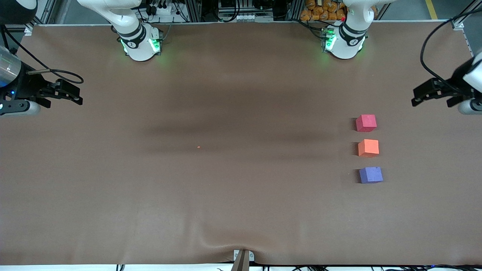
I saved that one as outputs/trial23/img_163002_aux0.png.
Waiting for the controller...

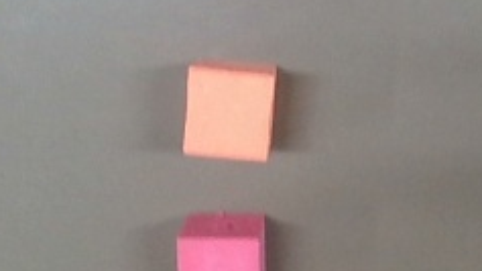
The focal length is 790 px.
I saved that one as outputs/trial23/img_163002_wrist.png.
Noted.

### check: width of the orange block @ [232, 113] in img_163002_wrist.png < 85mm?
yep

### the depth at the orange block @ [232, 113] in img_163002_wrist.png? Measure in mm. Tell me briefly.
The distance from the camera to the orange block @ [232, 113] in img_163002_wrist.png is 557mm.

